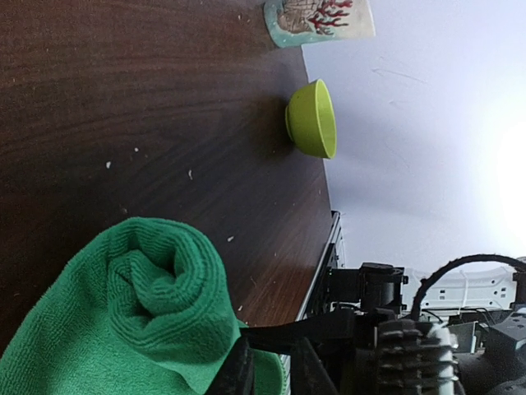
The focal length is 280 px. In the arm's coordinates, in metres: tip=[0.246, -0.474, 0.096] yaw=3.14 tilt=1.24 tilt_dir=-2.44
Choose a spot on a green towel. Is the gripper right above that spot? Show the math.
Green towel: at (136, 318)
Where the gripper would land: (272, 349)
Offset right in the image ≈ -0.023 m
Offset up in the image ≈ 0.008 m
Image right, in the arm's axes = (cos(yaw), sin(yaw)) = (cos(3.14), sin(3.14)) = (-1.000, 0.002)
Image up, in the arm's axes = (-sin(yaw), cos(yaw)) = (-0.002, -1.000)
Move = offset right × image right + offset up × image up = -0.023 × (-1.000, 0.002) + 0.008 × (-0.002, -1.000) = (0.023, -0.008) m
Goal = tip + move = (0.246, -0.474) + (0.023, -0.008) = (0.269, -0.482) m
Length of the move = √(0.023² + (-0.008)²) = 0.024 m
Lined up (within 0.02 m)? 0.024 ≥ 0.02, so no
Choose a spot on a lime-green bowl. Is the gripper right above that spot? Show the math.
Lime-green bowl: at (309, 113)
Where the gripper would land: (272, 349)
Offset right in the image ≈ 0.186 m
Offset up in the image ≈ 0.213 m
Image right, in the arm's axes = (cos(yaw), sin(yaw)) = (cos(3.14), sin(3.14)) = (-1.000, 0.002)
Image up, in the arm's axes = (-sin(yaw), cos(yaw)) = (-0.002, -1.000)
Move = offset right × image right + offset up × image up = 0.186 × (-1.000, 0.002) + 0.213 × (-0.002, -1.000) = (-0.186, -0.213) m
Goal = tip + move = (0.246, -0.474) + (-0.186, -0.213) = (0.060, -0.687) m
Length of the move = √((-0.186)² + (-0.213)²) = 0.283 m
Lined up (within 0.02 m)? 0.283 ≥ 0.02, so no
